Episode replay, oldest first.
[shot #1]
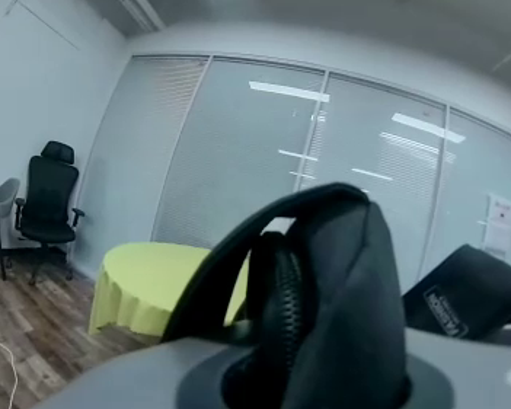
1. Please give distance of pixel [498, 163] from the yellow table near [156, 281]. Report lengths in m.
About 2.71 meters apart.
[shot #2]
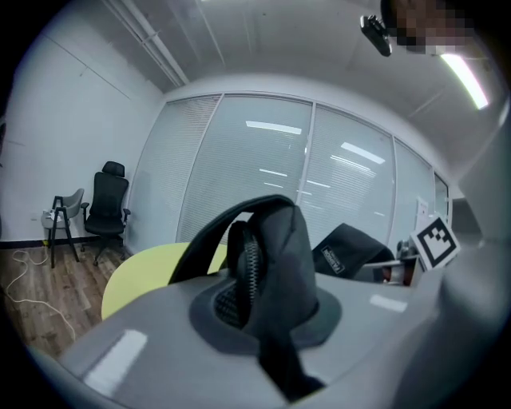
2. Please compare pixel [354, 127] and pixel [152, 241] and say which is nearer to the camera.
Pixel [354, 127] is closer.
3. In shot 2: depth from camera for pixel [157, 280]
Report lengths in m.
Estimated at 0.36 meters.
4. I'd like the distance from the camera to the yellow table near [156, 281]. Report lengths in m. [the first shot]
I'd estimate 0.88 meters.
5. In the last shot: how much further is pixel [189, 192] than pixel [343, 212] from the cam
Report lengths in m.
About 0.17 meters.
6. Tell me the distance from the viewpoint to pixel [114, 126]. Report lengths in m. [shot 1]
It's about 2.12 meters away.
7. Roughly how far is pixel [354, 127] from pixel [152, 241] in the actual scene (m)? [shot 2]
Estimated: 2.74 meters.
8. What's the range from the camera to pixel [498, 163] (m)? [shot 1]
The camera is 1.23 meters from pixel [498, 163].
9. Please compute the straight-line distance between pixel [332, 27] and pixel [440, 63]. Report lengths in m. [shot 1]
Roughly 1.12 meters.
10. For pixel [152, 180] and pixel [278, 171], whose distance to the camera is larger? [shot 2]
I think pixel [152, 180].
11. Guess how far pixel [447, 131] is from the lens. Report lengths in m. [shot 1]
1.39 meters from the camera.
